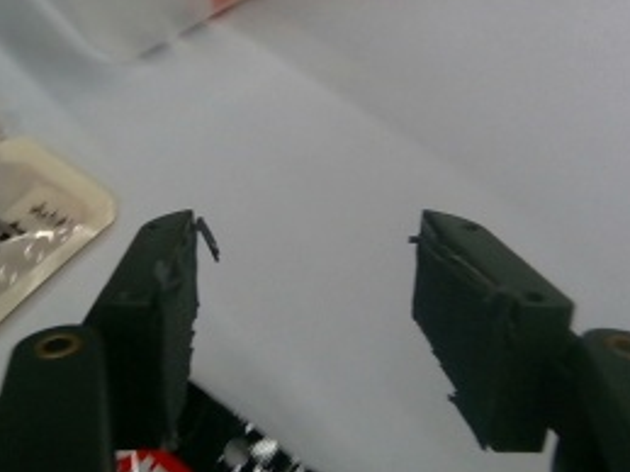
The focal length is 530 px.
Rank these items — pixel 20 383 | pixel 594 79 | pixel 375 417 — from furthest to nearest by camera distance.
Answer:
1. pixel 594 79
2. pixel 375 417
3. pixel 20 383

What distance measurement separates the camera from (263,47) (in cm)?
26.8

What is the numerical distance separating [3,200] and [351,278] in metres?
0.142

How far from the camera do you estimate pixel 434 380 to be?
18.8 centimetres

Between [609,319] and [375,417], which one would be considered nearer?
[375,417]

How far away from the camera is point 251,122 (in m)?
0.243

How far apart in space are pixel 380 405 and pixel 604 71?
205mm

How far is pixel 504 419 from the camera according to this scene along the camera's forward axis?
0.078m

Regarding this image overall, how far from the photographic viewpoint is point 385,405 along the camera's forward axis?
18.3cm

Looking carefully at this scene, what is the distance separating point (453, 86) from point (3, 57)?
0.227 metres

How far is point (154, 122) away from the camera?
23.9 centimetres

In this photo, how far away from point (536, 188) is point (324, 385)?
0.412 ft

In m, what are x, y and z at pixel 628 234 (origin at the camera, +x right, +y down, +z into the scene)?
(0.125, -0.001, 0.225)

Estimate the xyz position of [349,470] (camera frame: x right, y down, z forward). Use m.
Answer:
(0.010, 0.075, 0.173)

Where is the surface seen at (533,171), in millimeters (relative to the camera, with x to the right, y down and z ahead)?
(94, -28, 240)

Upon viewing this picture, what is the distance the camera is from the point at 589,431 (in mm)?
67

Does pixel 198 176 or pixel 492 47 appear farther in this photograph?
pixel 492 47

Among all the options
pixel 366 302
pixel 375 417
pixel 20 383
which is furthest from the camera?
pixel 366 302

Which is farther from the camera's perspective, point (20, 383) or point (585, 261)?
point (585, 261)

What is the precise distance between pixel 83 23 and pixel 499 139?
0.679 feet

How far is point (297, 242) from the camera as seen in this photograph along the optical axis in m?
0.213

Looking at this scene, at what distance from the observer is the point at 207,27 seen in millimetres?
272
